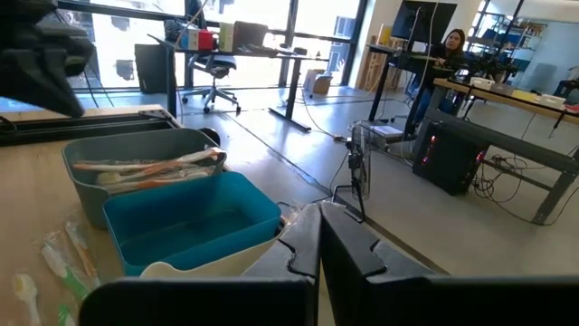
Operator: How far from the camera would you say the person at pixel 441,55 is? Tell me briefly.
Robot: The person at pixel 441,55 sits about 9.6ft away.
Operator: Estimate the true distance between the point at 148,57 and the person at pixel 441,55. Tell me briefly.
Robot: Close to 9.9ft.
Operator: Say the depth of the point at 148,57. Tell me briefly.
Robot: Estimated at 10.1ft.
